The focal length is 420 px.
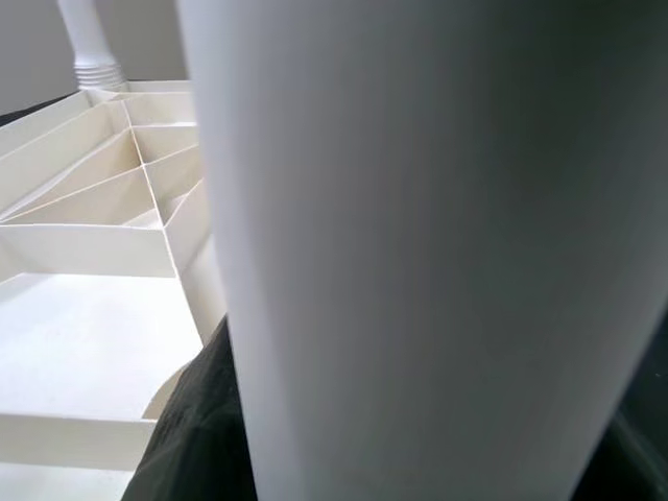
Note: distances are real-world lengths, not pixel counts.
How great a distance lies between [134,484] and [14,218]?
246 millimetres

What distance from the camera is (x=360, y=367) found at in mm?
54

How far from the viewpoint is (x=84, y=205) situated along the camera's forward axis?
26.3 centimetres

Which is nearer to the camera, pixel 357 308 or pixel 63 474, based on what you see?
pixel 357 308

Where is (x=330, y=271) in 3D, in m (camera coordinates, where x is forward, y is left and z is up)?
(0.049, 0.000, -0.003)

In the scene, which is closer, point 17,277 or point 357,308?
point 357,308

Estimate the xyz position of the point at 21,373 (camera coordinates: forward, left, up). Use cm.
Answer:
(16.5, 12.3, -5.1)

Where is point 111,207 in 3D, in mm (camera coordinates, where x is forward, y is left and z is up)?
(275, 146, 26)

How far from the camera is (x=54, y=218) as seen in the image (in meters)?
0.252

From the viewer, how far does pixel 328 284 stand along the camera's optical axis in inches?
1.97

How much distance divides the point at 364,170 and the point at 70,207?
0.888 feet

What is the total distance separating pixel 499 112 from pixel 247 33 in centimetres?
2.6

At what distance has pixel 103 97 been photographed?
1.448ft

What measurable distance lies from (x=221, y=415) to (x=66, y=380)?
13.7cm

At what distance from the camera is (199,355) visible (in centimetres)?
7.2

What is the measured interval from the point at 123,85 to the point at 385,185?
51.0cm

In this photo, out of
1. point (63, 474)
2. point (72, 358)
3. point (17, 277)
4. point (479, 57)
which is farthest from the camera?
point (17, 277)

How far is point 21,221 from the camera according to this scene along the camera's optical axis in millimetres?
242

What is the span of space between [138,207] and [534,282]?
288 millimetres

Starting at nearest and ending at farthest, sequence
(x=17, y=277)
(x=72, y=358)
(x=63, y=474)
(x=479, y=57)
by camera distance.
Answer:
(x=479, y=57) < (x=63, y=474) < (x=72, y=358) < (x=17, y=277)

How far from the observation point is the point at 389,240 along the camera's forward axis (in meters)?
0.046

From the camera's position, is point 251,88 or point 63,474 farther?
point 63,474

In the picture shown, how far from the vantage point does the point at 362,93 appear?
0.041 m
